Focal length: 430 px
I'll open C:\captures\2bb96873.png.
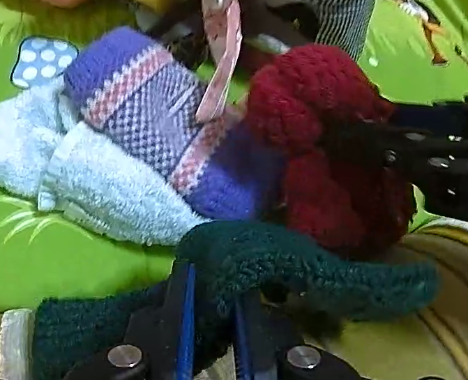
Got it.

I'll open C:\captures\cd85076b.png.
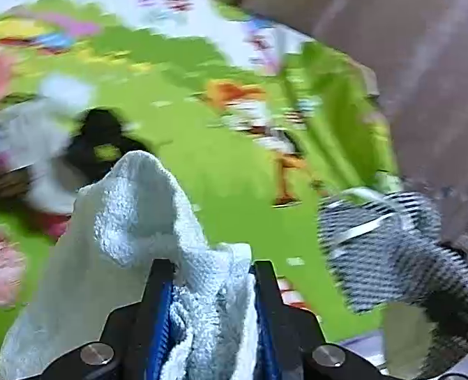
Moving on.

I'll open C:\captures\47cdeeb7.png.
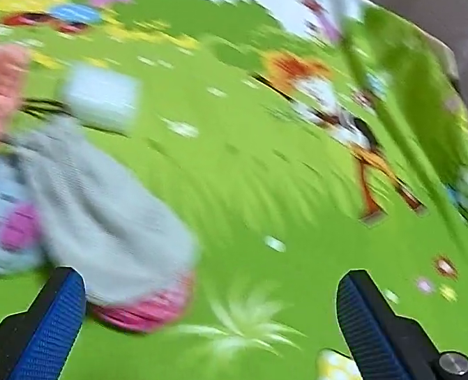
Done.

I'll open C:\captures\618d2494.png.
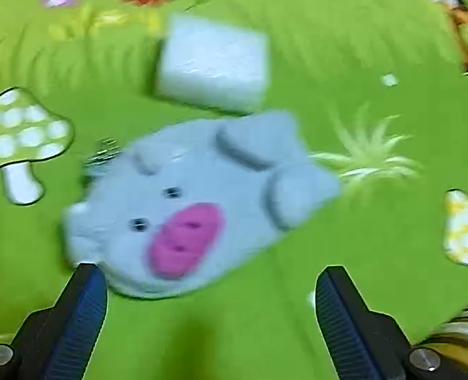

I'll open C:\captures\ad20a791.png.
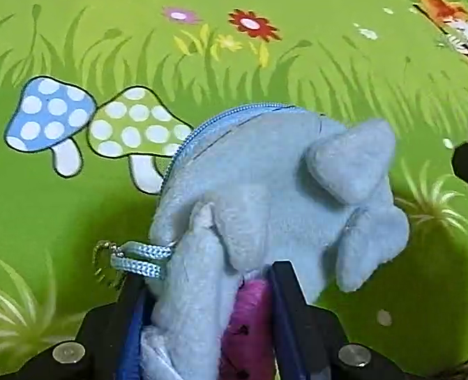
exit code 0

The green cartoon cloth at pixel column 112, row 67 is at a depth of twenty-four centimetres.
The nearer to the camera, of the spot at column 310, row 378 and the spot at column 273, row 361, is the spot at column 310, row 378.
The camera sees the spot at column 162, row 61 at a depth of twenty-six centimetres.
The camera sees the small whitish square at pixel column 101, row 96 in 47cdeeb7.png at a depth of thirty-one centimetres.
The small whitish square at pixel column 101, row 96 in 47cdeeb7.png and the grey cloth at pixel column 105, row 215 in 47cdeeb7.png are eleven centimetres apart.
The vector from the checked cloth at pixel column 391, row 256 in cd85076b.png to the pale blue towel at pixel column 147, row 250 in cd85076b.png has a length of fifteen centimetres.
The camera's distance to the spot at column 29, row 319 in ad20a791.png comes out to sixteen centimetres.
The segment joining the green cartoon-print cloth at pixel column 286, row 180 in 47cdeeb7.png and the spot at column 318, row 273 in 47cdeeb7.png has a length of nine centimetres.
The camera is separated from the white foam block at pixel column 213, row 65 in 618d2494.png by twenty-two centimetres.
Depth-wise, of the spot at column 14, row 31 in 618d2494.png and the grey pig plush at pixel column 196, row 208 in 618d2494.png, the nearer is the grey pig plush at pixel column 196, row 208 in 618d2494.png.
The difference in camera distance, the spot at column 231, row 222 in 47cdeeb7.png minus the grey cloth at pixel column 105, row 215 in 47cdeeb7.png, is eight centimetres.
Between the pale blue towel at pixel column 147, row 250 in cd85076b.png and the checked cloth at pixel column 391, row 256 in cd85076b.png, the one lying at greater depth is the checked cloth.
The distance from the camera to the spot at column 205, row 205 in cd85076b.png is forty-three centimetres.
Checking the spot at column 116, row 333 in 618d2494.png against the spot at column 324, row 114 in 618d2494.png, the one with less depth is the spot at column 116, row 333 in 618d2494.png.
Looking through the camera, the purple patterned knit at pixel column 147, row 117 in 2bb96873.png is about twenty-one centimetres away.
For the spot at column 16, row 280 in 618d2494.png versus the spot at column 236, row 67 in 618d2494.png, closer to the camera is the spot at column 16, row 280 in 618d2494.png.
